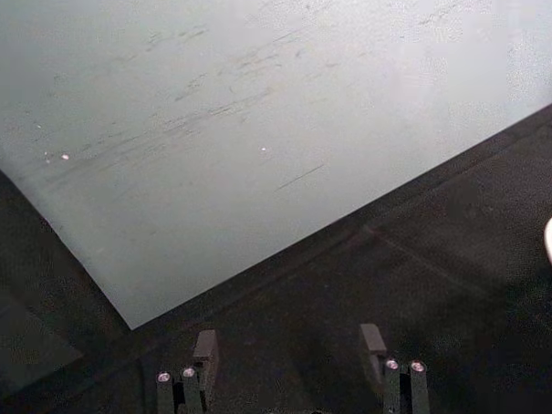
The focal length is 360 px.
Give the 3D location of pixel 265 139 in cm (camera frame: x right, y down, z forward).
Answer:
(-2.0, -13.6, 71.8)

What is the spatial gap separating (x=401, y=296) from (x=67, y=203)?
0.582m

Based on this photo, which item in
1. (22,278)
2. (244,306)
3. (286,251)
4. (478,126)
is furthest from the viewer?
(478,126)

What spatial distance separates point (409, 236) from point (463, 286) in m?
0.087

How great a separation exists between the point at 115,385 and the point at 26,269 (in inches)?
13.11

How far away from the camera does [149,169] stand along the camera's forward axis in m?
0.661

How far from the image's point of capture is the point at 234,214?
747 millimetres

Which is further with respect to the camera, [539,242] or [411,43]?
[411,43]

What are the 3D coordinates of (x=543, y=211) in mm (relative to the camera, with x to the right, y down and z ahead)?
(261, 4, 349)

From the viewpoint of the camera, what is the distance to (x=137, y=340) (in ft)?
1.332

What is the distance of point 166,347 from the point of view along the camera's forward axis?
0.378 meters

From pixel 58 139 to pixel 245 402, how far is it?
0.534 m

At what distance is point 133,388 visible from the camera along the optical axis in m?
0.347

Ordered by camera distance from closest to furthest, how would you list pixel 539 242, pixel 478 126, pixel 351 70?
1. pixel 539 242
2. pixel 351 70
3. pixel 478 126

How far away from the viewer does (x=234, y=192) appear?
732 millimetres

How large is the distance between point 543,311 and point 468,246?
8.8 cm

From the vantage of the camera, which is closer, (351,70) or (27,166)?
(27,166)

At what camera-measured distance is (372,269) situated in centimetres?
36.5

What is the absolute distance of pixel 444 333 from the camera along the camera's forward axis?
0.280 m

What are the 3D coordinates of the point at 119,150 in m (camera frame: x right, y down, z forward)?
(-0.278, -0.102, 0.634)

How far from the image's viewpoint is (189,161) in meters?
0.681
